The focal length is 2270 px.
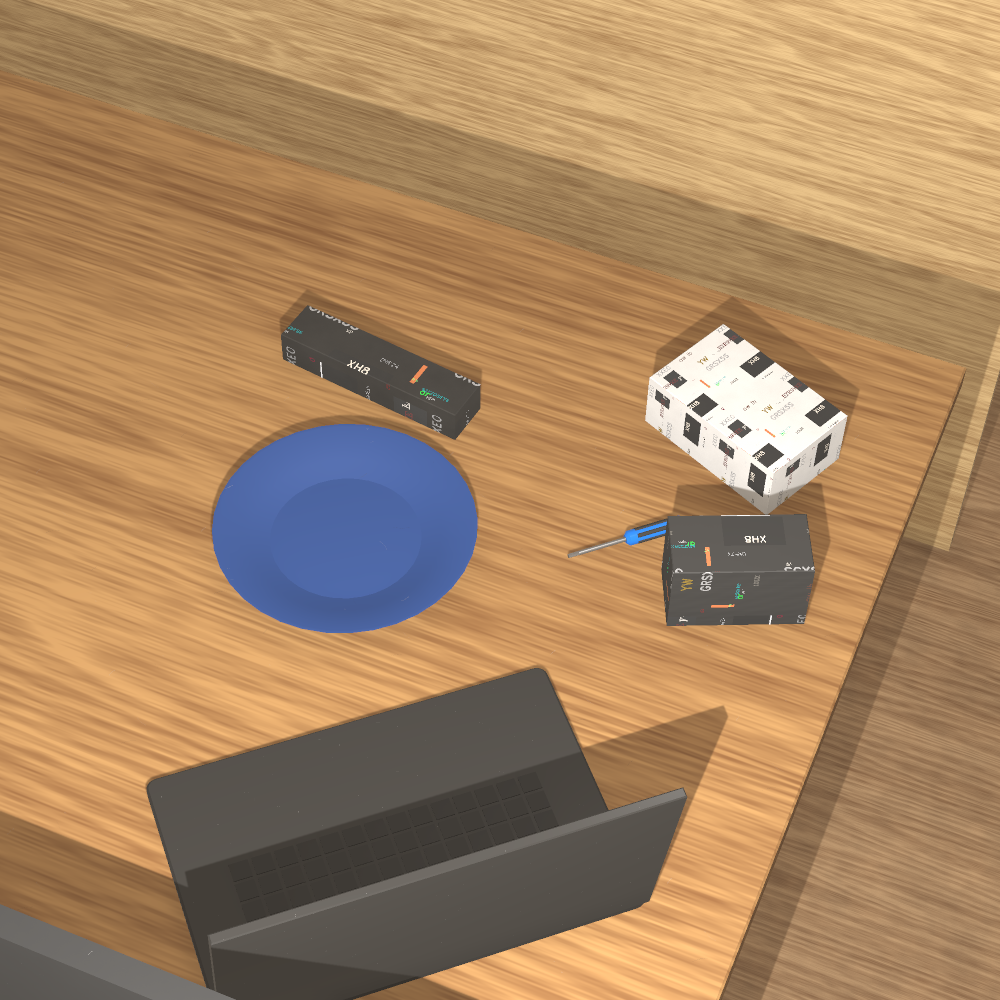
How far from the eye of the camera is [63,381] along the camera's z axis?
7.055 ft

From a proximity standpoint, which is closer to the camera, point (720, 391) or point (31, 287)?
point (720, 391)

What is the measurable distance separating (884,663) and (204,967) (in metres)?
1.258

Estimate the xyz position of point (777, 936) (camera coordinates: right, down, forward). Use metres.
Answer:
(0.313, 0.492, 2.555)

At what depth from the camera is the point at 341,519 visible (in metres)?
2.047

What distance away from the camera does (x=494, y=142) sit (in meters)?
2.683

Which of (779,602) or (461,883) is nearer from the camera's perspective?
(461,883)

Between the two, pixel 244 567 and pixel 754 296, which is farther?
pixel 754 296

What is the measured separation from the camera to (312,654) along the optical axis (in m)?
1.960

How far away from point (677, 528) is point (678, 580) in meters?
0.049

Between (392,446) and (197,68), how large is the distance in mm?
900

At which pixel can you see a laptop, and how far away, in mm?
(395, 824), 1841 mm

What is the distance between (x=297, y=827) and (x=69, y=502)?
0.412 metres

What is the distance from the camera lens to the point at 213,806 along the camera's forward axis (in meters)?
1.850

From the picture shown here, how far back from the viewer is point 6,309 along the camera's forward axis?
220.7 centimetres

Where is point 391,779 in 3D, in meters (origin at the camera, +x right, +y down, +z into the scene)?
(-0.089, 0.231, 1.869)

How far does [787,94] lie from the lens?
2451mm

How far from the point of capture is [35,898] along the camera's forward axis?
180.9 cm
